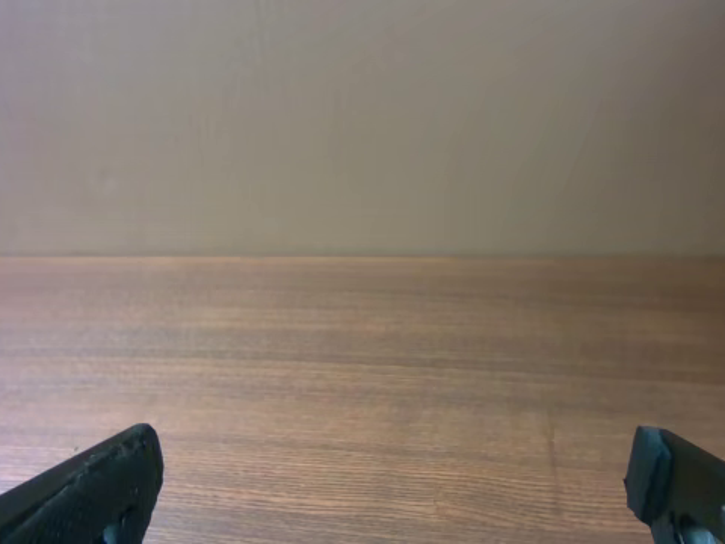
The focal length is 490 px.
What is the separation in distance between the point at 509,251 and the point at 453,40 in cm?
26.2

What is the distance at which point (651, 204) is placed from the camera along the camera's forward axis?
1.840 feet

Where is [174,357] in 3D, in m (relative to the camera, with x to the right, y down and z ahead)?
(-0.174, 0.080, 0.472)

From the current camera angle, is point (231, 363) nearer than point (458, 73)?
Yes

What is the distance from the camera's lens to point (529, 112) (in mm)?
540

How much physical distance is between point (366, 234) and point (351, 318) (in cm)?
16.6

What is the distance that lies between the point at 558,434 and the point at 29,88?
2.324 ft

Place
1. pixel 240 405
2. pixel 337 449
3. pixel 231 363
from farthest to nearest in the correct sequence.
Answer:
pixel 231 363 → pixel 240 405 → pixel 337 449

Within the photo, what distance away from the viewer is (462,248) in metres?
0.628

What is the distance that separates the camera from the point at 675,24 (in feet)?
1.558

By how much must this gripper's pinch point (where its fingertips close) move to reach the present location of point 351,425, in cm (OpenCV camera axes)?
(-1.6, 8.0, 27.4)

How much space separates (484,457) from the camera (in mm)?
328

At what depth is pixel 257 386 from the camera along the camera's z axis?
0.420m

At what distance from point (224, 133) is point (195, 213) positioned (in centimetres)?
12.0

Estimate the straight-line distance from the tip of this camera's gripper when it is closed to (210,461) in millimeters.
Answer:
296

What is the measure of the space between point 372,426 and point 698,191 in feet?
1.568

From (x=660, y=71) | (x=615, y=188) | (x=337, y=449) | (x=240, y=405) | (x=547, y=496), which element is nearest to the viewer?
(x=547, y=496)

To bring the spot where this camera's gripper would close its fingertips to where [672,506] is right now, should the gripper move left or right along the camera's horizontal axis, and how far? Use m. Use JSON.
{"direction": "right", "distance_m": 0.046}

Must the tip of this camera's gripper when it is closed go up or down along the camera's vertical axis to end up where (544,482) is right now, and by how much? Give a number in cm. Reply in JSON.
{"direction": "down", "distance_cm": 10.0}

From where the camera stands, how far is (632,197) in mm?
562

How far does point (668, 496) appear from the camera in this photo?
81 millimetres

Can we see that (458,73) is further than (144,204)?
No

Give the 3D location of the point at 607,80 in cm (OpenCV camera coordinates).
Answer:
(26.8, -20.9, 51.1)

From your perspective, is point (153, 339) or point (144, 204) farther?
point (144, 204)

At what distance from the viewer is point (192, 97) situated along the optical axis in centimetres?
60.2

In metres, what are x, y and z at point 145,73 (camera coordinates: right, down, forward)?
(-0.255, -0.235, 0.599)

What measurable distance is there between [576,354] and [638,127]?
0.939ft
